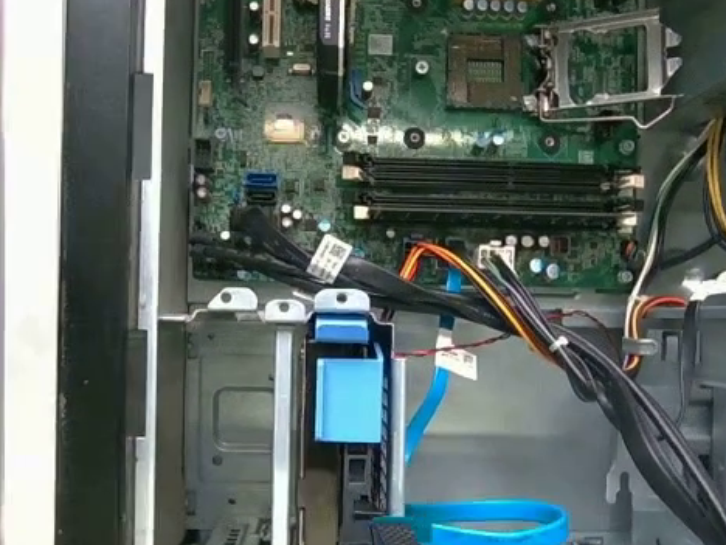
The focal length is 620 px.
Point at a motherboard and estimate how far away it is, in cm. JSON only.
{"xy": [373, 65], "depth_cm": 33.7}
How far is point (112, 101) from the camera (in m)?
0.176
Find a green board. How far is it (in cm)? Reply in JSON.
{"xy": [396, 34], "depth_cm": 33.7}
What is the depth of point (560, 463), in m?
0.355
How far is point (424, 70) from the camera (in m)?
0.335
